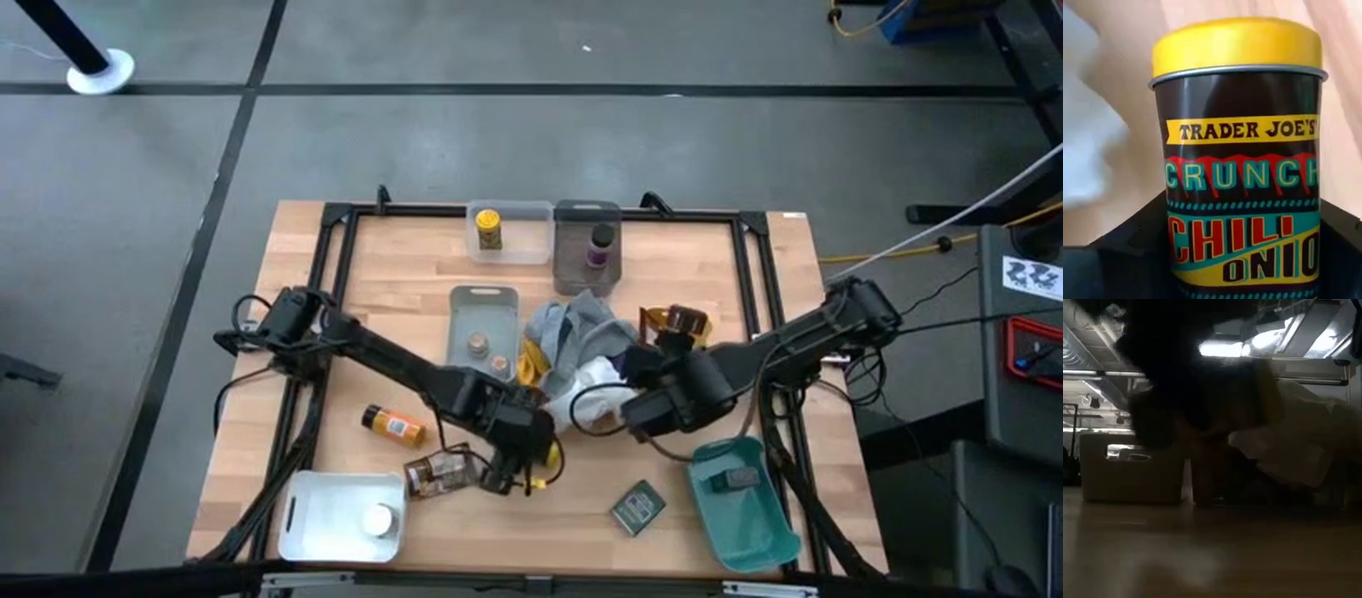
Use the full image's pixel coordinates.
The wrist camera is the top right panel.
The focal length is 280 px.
Q: Is the yellow lid @ (1237, 46) within a radius of 2 inches around the gripper fingertips? True or false?
A: false
